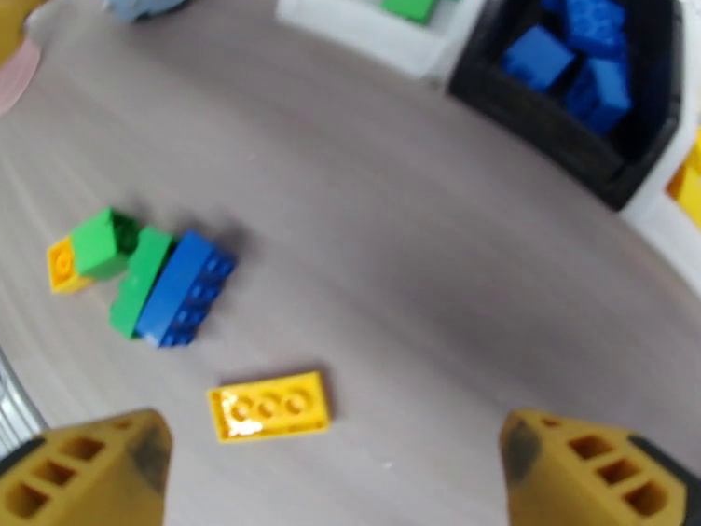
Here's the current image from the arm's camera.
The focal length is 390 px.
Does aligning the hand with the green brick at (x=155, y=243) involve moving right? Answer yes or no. no
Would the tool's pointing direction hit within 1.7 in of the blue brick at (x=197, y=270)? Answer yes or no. no
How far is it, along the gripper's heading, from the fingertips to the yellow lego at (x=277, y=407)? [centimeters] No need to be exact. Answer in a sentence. In the pointing direction, the distance still to close between the jaws and the yellow lego at (x=277, y=407) is 7 cm.
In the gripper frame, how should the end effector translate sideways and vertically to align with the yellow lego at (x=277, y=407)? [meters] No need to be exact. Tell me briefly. Shift 0.04 m to the left and 0.08 m down.
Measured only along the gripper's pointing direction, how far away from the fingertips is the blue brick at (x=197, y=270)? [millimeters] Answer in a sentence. Only counting the approach direction, the blue brick at (x=197, y=270) is forward of the fingertip plane by 105 mm.
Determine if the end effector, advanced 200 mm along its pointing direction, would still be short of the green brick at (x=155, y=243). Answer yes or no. no
